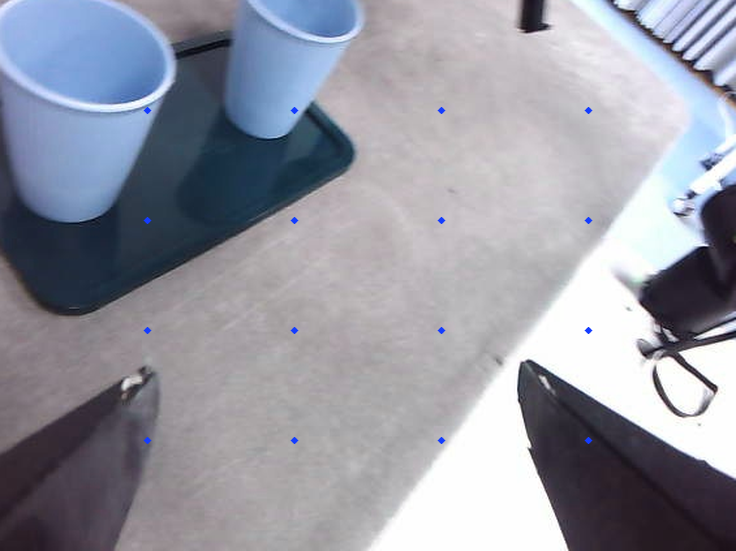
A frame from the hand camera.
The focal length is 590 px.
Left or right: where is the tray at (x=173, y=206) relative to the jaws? left
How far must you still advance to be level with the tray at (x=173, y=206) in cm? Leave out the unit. 26.4
